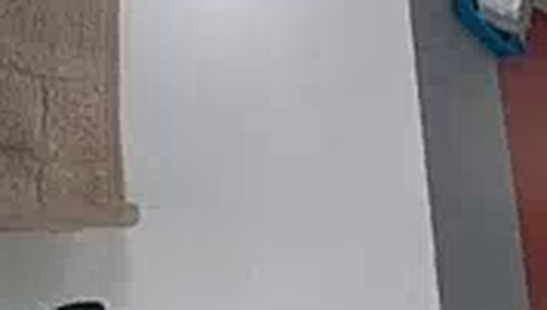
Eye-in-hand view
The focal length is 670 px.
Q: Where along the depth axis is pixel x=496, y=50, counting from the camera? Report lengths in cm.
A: The distance between the lens and pixel x=496, y=50 is 214.0 cm.
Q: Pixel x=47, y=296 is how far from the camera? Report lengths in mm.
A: Pixel x=47, y=296 is at a depth of 267 mm.
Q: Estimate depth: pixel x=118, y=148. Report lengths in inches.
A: From the viewpoint of this photo, pixel x=118, y=148 is 11.3 in away.
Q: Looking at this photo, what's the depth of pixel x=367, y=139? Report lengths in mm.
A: Pixel x=367, y=139 lies at roughly 405 mm from the camera.
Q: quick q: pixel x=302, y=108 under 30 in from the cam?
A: Yes.
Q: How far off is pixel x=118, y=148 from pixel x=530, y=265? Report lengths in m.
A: The estimated distance from pixel x=118, y=148 to pixel x=530, y=265 is 1.991 m.
